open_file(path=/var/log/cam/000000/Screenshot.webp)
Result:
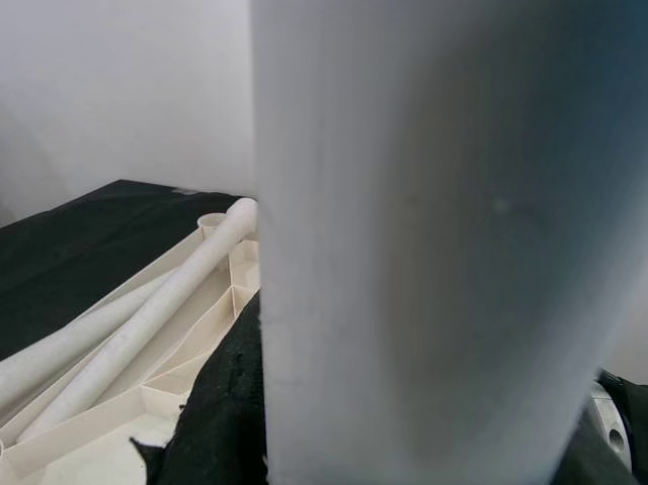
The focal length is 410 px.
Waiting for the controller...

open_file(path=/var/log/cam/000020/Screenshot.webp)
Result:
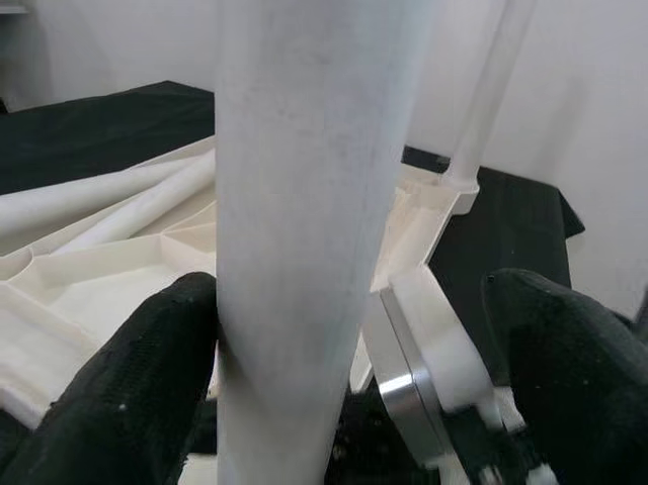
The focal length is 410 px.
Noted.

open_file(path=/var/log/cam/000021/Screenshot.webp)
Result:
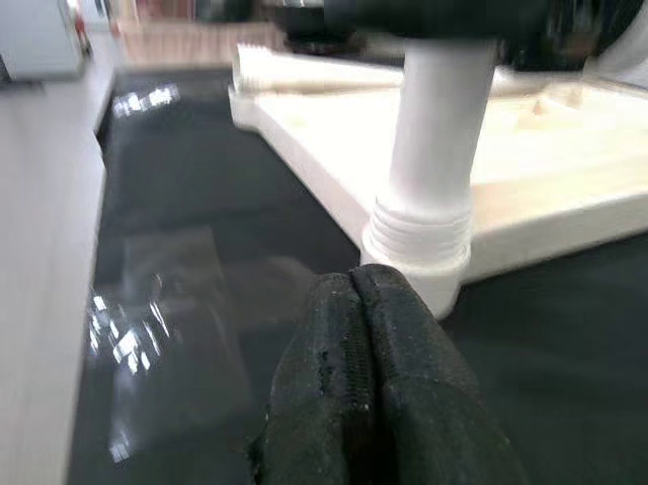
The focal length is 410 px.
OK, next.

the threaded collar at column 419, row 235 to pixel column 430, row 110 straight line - 49 millimetres
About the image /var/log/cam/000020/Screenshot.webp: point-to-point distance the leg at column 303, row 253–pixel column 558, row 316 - 47 millimetres
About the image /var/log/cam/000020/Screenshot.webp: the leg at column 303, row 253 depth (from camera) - 71 millimetres
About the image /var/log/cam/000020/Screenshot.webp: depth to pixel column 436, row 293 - 128 millimetres
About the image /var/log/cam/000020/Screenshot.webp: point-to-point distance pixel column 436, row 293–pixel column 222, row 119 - 86 millimetres
